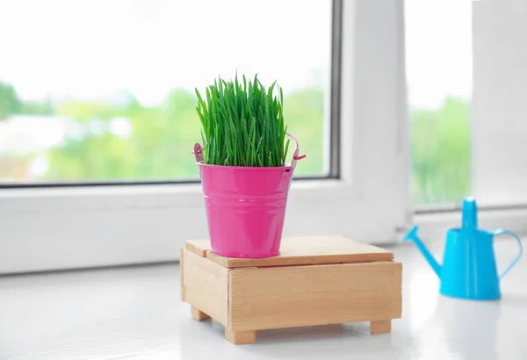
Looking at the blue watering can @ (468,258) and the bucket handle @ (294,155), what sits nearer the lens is the bucket handle.
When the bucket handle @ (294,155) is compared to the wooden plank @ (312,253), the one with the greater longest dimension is the wooden plank.
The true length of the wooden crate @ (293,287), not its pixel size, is 20.6 centimetres.
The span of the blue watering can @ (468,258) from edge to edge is 11.3 centimetres.
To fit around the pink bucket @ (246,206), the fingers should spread 8.3 centimetres.
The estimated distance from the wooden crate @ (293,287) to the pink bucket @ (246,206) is 8.7 centimetres.
